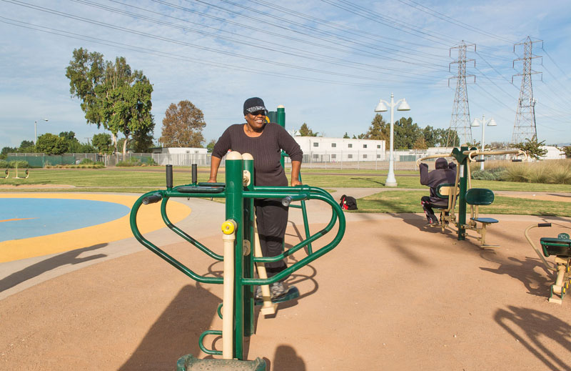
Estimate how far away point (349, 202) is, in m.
6.643
